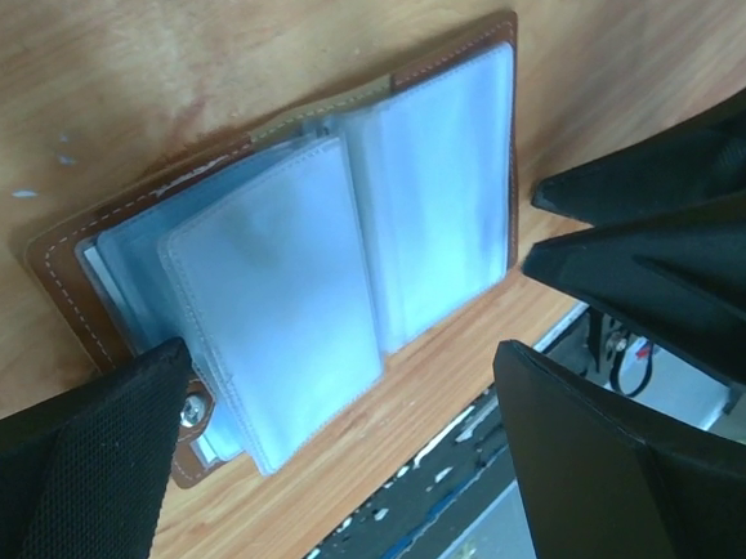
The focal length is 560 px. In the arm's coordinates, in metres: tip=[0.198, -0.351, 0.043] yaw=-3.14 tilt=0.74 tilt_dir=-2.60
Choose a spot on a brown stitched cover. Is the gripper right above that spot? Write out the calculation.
Brown stitched cover: at (181, 170)
Going straight down, the gripper lands at: (310, 319)
Gap right in the image: about -0.026 m
Gap up in the image: about 0.045 m
Image right, in the arm's axes = (cos(yaw), sin(yaw)) = (cos(-3.14), sin(-3.14)) = (-1.000, -0.002)
Image up, in the arm's axes = (-sin(yaw), cos(yaw)) = (0.002, -1.000)
Move = gap right * image right + gap up * image up = -0.026 * (-1.000, -0.002) + 0.045 * (0.002, -1.000) = (0.026, -0.045) m
New position = tip + move = (0.198, -0.351) + (0.026, -0.045) = (0.224, -0.396) m
Distance to move = sqrt(0.026^2 + (-0.045)^2) = 0.052 m
Lined up (within 0.02 m)? 0.052 >= 0.02, so no
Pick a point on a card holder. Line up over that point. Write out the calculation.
Card holder: at (299, 245)
Going straight down, the gripper lands at: (310, 319)
Gap right in the image: about -0.003 m
Gap up in the image: about 0.024 m
Image right, in the arm's axes = (cos(yaw), sin(yaw)) = (cos(-3.14), sin(-3.14)) = (-1.000, -0.002)
Image up, in the arm's axes = (-sin(yaw), cos(yaw)) = (0.002, -1.000)
Move = gap right * image right + gap up * image up = -0.003 * (-1.000, -0.002) + 0.024 * (0.002, -1.000) = (0.003, -0.024) m
New position = tip + move = (0.198, -0.351) + (0.003, -0.024) = (0.201, -0.375) m
Distance to move = sqrt(0.003^2 + (-0.024)^2) = 0.024 m
Lined up already (within 0.02 m)? 0.024 >= 0.02, so no
